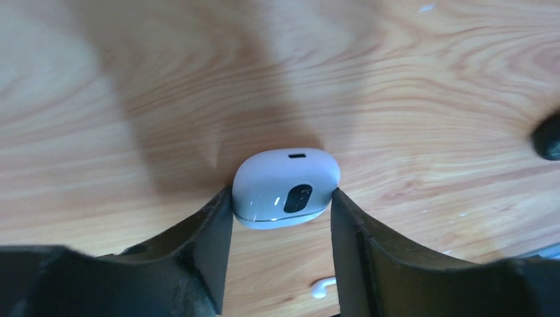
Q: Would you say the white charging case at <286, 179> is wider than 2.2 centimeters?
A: yes
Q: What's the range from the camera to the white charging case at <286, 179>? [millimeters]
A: 132 millimeters
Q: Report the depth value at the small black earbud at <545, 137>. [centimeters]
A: 20.0 centimeters
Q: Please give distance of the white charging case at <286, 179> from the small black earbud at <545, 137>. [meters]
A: 0.197 meters
